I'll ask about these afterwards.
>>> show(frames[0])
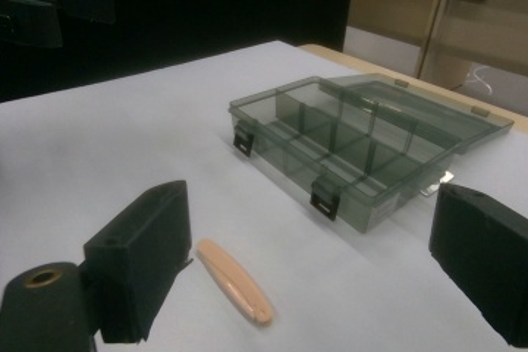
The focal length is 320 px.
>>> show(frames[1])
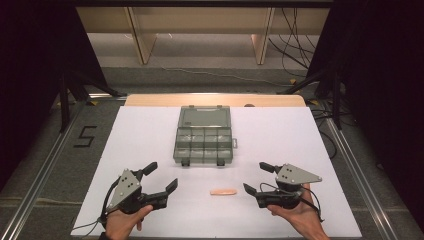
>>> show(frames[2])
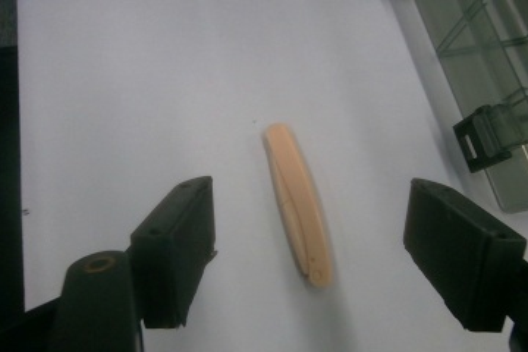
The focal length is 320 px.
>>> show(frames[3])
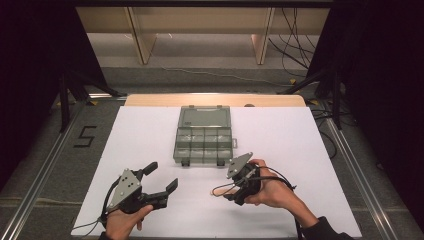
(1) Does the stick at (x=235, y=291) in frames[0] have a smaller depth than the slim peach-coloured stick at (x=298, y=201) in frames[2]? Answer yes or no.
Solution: No
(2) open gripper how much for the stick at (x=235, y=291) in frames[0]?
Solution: Around 18 mm
